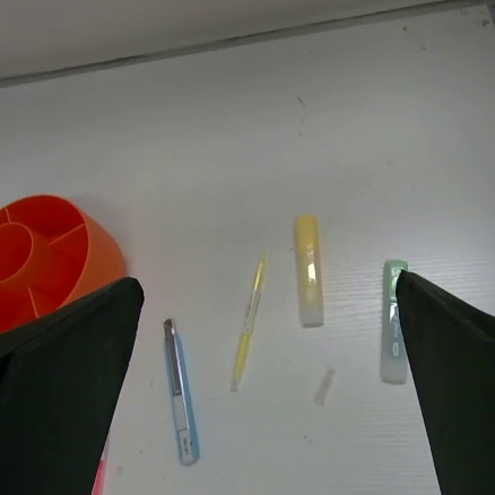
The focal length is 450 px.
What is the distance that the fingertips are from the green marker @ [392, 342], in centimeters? 31.0 centimeters.
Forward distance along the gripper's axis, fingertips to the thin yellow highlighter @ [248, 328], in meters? 0.138 meters.
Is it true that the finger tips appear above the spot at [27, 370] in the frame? Yes.
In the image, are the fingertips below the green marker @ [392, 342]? No.
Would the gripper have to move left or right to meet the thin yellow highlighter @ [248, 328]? Left.
